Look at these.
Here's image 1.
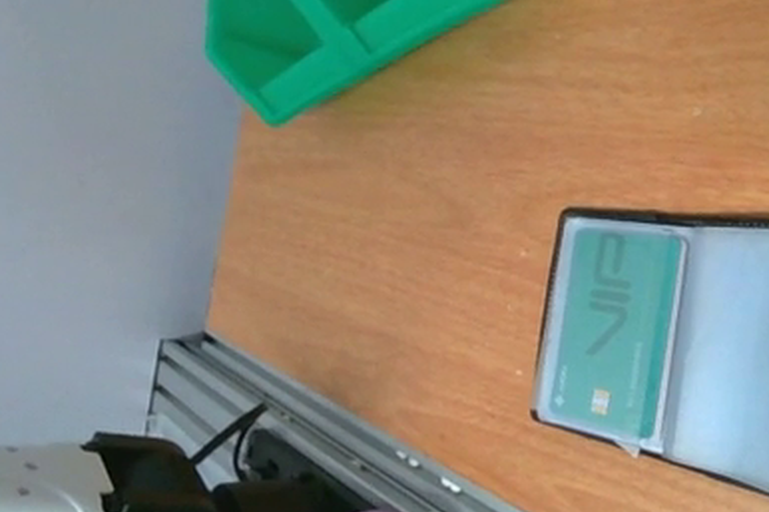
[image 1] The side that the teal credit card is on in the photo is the right.
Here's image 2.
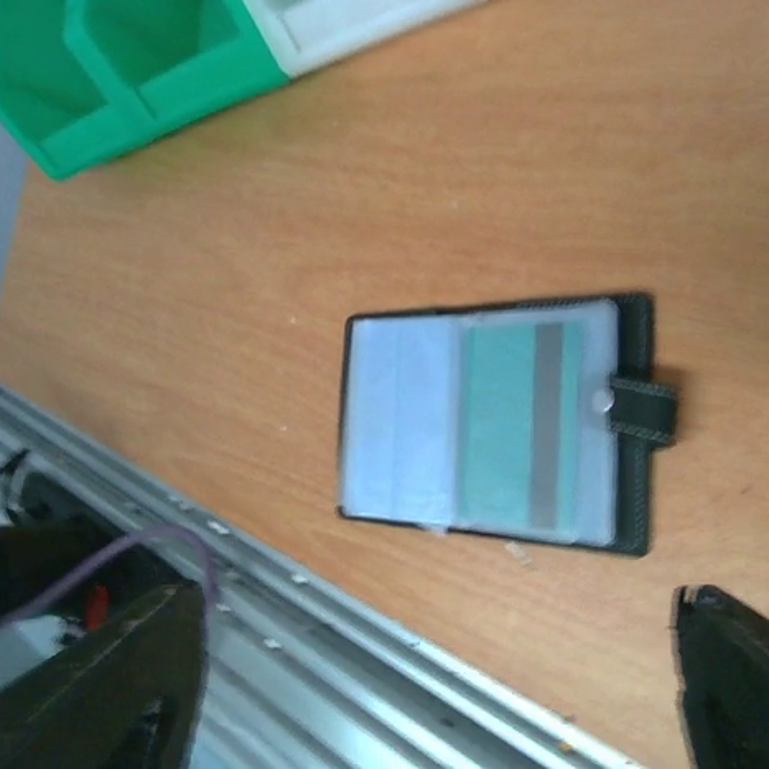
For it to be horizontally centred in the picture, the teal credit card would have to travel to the left.
